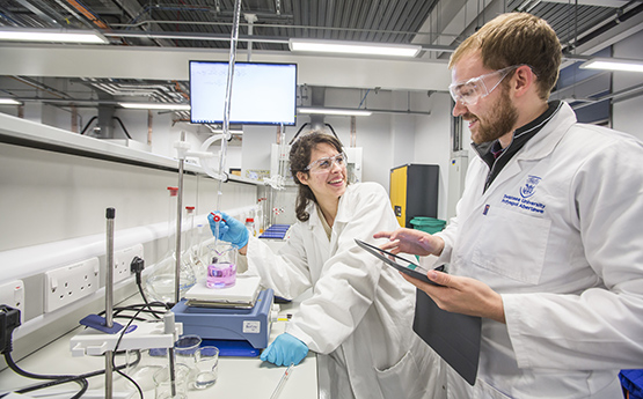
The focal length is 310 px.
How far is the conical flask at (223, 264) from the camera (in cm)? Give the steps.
Edges: (219, 240), (216, 288)
Physical span ~ 13.7 cm
Span in pixels = sqrt((219 - 216)**2 + (288 - 240)**2) = 48 px
Depth = focal length * physical span / span in pixels = 310 * 13.7 / 48 = 88.5 cm
